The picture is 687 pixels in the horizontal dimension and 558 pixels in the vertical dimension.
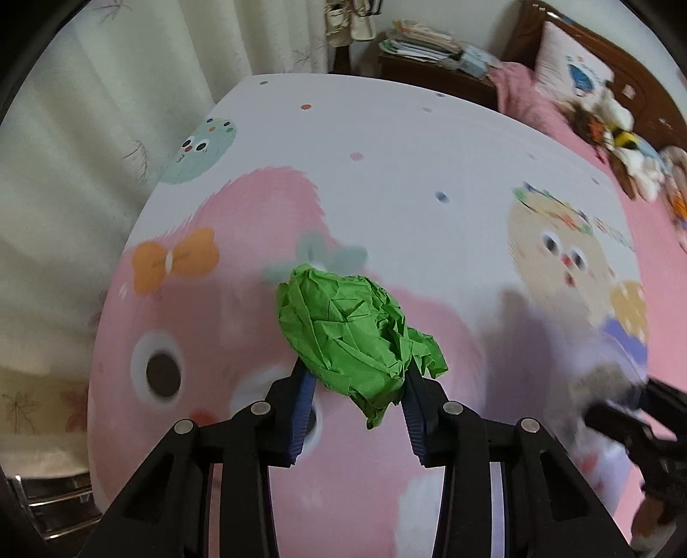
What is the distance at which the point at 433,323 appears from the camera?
0.180 meters

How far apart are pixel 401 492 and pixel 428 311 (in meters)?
0.133

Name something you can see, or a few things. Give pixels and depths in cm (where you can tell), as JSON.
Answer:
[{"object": "cartoon-printed table", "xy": [386, 142], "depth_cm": 23.7}, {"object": "dark wooden nightstand", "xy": [429, 69]}, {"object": "crumpled green paper ball", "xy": [350, 338], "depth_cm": 9.2}, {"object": "bed", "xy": [655, 247]}]

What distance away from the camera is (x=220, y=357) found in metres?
0.171

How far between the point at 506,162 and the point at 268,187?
259 millimetres

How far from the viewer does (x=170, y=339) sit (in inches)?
6.83

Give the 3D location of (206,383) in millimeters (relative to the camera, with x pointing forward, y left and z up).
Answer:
(165, 105, -67)

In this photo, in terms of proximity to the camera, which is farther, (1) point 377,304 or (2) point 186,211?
(2) point 186,211

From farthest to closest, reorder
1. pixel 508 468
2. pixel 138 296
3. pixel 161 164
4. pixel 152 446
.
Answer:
pixel 161 164 → pixel 138 296 → pixel 152 446 → pixel 508 468

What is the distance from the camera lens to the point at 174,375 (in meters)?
0.165

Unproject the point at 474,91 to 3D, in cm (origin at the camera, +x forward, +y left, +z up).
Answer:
(66.8, -44.5, 71.9)

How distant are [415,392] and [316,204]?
0.566ft

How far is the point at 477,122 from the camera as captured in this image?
0.850ft

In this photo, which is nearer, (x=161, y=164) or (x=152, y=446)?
(x=152, y=446)

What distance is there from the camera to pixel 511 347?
174 millimetres

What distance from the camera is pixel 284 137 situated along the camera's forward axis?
0.238 m

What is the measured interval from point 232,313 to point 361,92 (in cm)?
30.4

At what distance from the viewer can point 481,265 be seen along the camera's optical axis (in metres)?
0.194
